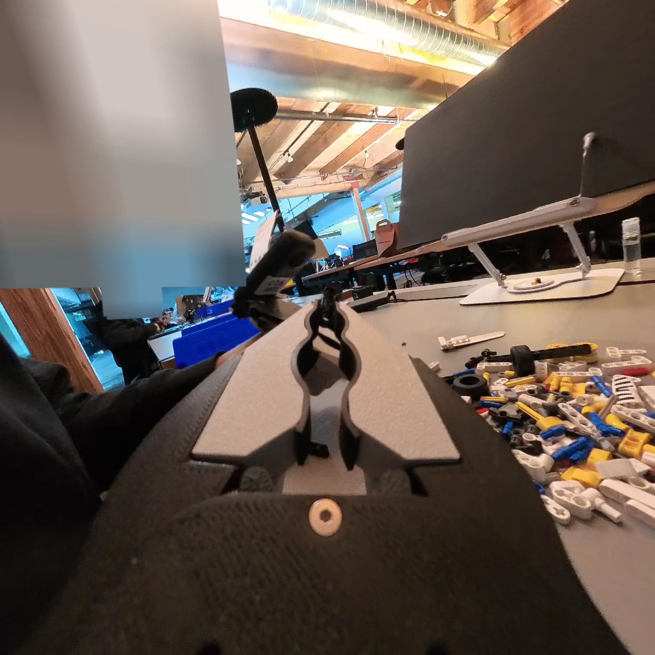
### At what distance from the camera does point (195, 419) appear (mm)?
72

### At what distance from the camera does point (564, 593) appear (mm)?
44

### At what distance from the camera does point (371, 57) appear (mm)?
3153

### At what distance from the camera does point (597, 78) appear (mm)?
363

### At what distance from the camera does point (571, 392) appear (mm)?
225

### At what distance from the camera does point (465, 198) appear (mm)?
510

